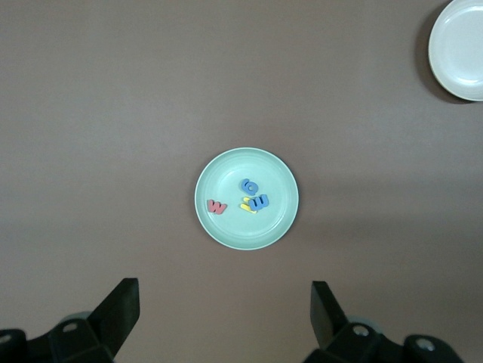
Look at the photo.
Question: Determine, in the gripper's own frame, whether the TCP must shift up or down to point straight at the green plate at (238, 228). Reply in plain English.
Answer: Move the gripper down.

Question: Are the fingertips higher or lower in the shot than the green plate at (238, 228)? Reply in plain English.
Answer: The fingertips are lower in the shot.

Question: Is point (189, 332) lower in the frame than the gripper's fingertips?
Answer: Yes.

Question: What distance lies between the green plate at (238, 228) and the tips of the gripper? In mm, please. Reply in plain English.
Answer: 428mm away.

